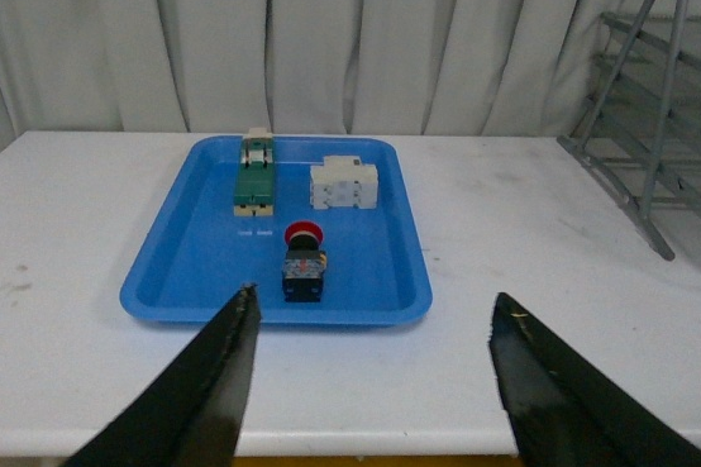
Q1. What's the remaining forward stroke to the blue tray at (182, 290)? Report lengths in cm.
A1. 28.8 cm

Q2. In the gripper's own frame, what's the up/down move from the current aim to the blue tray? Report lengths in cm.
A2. 25.9 cm down

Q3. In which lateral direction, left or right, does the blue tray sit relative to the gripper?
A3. left

